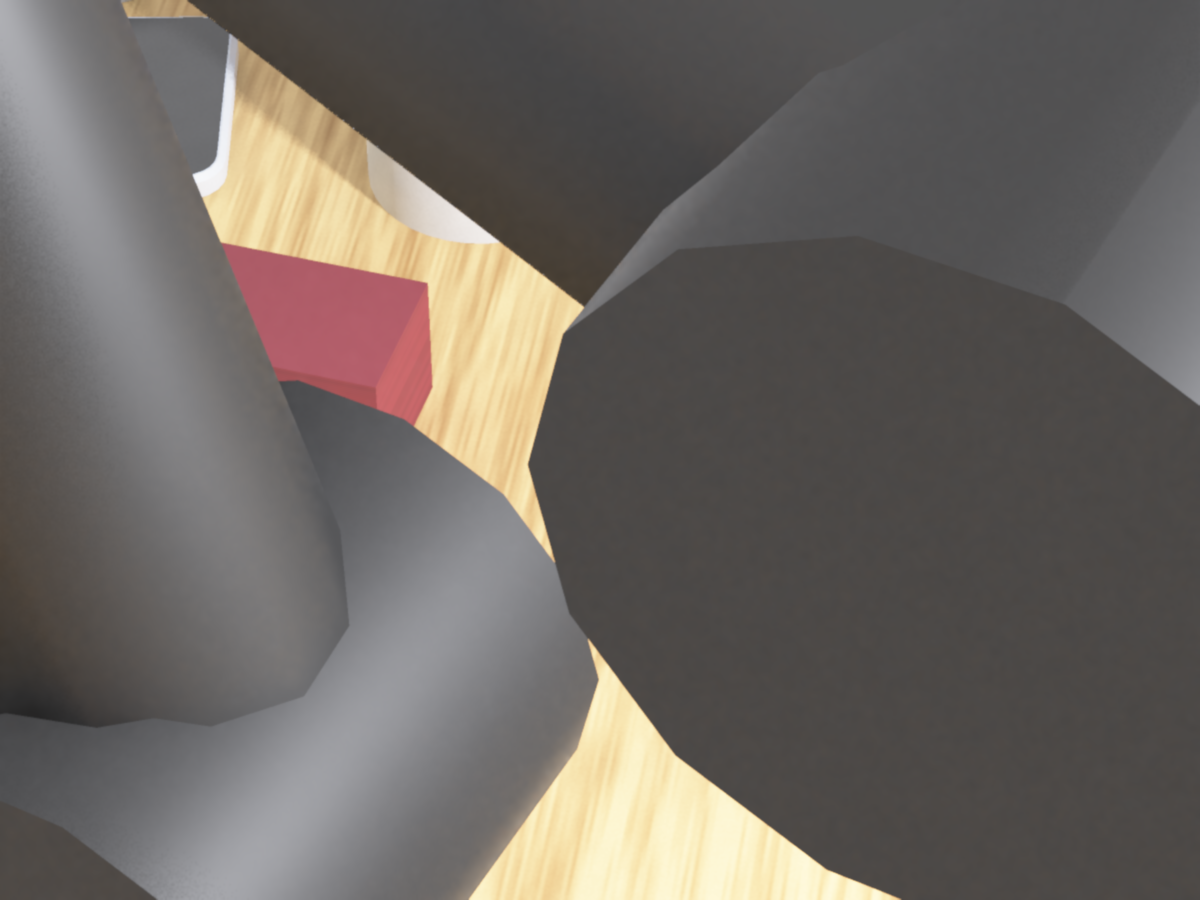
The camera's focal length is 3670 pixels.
Find the depth of the spot at (x=726, y=179).
=> about 38.2 cm
Is the separation between the spot at (x=580, y=175) and the camera under 20 cm? Write 1 for yes and 0 for no.
=> 0
Pick the nearer of the spot at (x=231, y=44) and the spot at (x=821, y=374).
=> the spot at (x=821, y=374)
Which is at a greater distance from the camera, the spot at (x=524, y=159) or the spot at (x=342, y=320)?
=> the spot at (x=342, y=320)
Find the distance between the spot at (x=443, y=232) and the camera.
=> about 94.0 cm
Measure how far the spot at (x=821, y=374) and the spot at (x=342, y=320) are from each other.
=> about 50.4 cm
